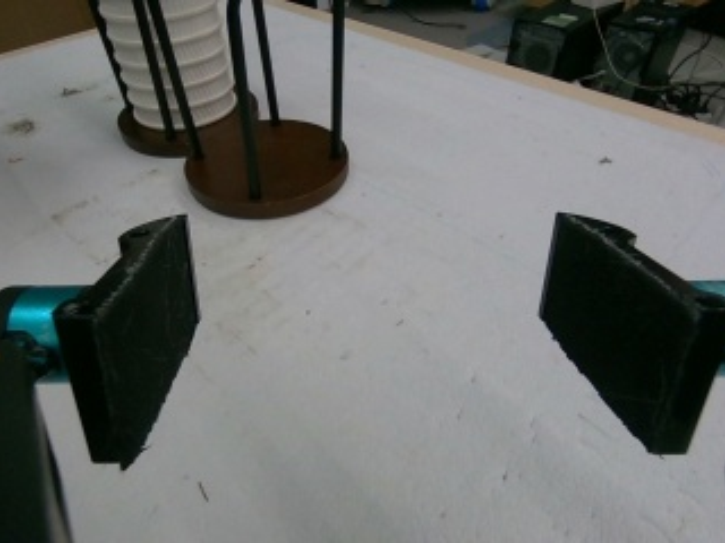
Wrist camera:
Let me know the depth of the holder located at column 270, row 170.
Roughly 12.1 inches from the viewpoint.

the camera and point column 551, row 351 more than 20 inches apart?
no

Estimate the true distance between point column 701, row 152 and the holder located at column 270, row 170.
Around 11.6 inches.

